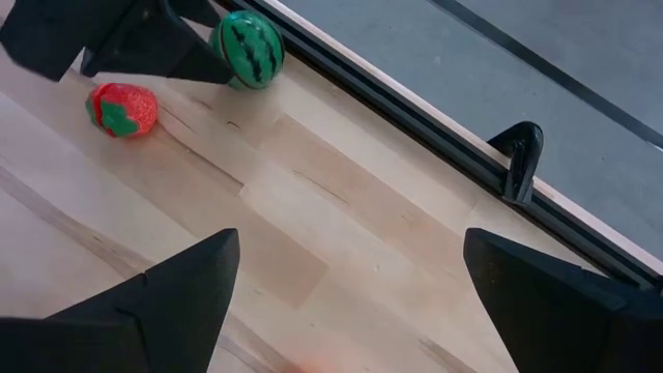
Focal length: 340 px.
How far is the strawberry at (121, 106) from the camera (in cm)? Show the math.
Real size ≈ 4.0 cm
Edges: (121, 84), (121, 137)
Apparent size = 137 − 84 = 53 px
Distance = focal length × real size ÷ apparent size = 340 × 4.0 ÷ 53 = 25.7 cm
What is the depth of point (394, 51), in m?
1.389
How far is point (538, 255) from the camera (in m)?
0.087
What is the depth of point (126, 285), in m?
0.068
